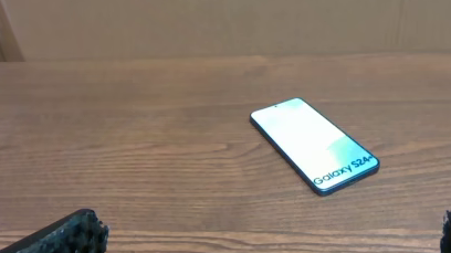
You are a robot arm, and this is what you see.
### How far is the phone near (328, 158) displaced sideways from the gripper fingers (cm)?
Estimate: 5.2 centimetres to the right.

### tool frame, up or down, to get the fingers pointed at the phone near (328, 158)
Shift down.

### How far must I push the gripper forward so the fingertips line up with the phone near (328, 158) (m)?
Close to 0.231 metres.

